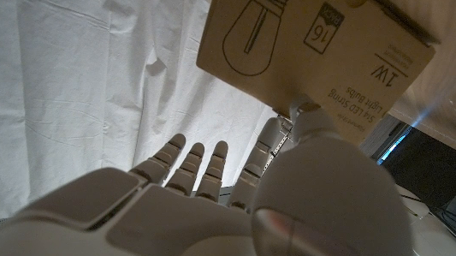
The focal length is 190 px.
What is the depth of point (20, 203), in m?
0.669
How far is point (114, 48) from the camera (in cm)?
57.4
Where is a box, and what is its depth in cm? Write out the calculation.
Location: (305, 44)
Edges: (210, 7), (408, 86)
Apparent span = sqrt((408 - 210)**2 + (86 - 7)**2) = 213 px
Physical span ~ 15.0 cm
Depth = focal length * physical span / apparent span = 190 * 15.0 / 213 = 13.4 cm
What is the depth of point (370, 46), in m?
0.130
